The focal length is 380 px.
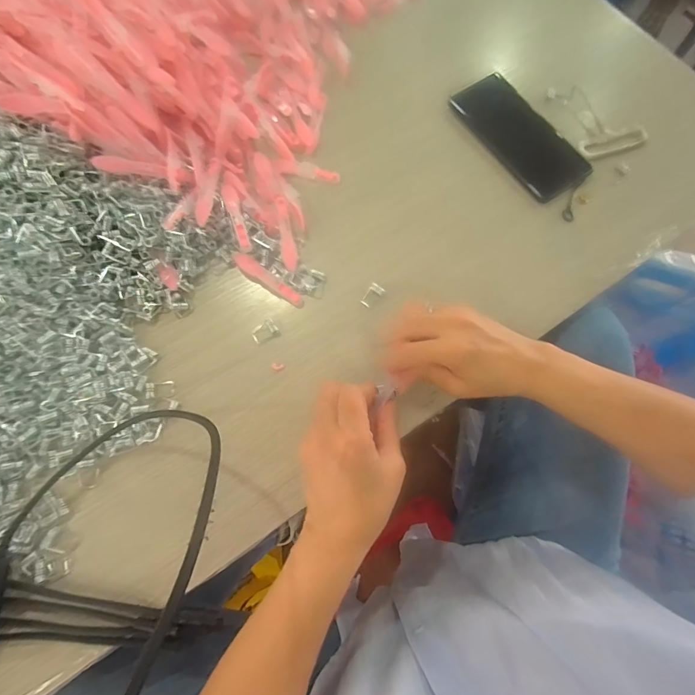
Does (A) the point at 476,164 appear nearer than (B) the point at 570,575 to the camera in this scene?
No

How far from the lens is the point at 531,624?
0.223m

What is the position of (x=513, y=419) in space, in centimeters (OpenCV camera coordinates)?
(17.9, 7.6, 39.3)

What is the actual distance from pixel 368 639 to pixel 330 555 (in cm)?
12.5

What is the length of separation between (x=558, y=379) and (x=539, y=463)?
13.2 centimetres

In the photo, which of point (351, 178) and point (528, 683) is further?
point (351, 178)

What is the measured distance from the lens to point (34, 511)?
0.309 meters

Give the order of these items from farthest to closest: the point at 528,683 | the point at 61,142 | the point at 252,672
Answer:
the point at 61,142, the point at 252,672, the point at 528,683

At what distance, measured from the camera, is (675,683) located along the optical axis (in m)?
0.172

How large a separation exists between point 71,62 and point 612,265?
53.3 cm

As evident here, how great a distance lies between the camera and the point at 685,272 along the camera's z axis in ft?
2.500

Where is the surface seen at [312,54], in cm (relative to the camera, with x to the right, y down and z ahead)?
(-3.8, -33.5, 43.4)

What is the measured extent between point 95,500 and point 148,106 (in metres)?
0.353

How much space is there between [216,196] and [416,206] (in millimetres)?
196

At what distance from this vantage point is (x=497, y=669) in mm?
227

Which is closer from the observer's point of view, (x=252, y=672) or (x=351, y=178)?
(x=252, y=672)

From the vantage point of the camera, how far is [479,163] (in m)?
0.393

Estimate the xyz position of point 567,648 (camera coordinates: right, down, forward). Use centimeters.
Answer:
(12.3, 16.7, 20.4)

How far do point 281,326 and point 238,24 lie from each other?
0.367 metres

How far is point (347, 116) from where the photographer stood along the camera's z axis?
42.3 centimetres

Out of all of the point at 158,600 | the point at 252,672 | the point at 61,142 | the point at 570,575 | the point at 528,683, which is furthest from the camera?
the point at 61,142

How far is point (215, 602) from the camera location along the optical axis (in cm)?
47.7

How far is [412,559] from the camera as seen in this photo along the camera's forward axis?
0.448 metres
